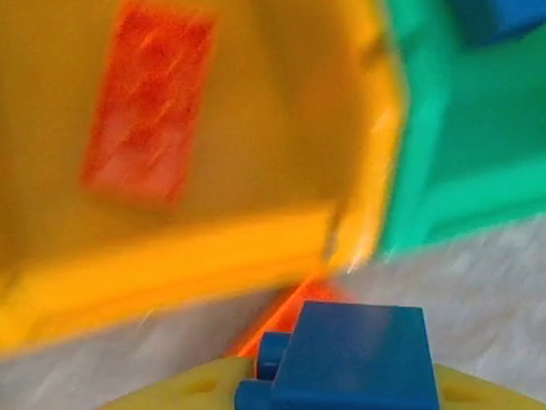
Input: Camera distance of the point at (x=207, y=406) (cm)? A rough figure will do.
Output: 8 centimeters
Input: How far from the camera would you say the point at (x=100, y=16) is (cm)? A rough figure will do.
Output: 22 centimeters
Input: Give me the depth of the point at (x=451, y=154). Give it in cm. A rough figure will do.
Output: 24 centimeters
Input: Let me know the depth of the point at (x=271, y=33). Give it in cm. A rough figure will do.
Output: 23 centimeters
Input: distance camera the point at (x=17, y=10)
Give it in cm. A rough figure will do.
Output: 21 centimeters
Input: Depth estimate for the point at (x=399, y=216), please. Give it in cm. A rough figure will do.
Output: 19 centimeters
Input: Guess how far the point at (x=116, y=366) is from the lens. Give it in cm. A rough figure will do.
Output: 22 centimeters
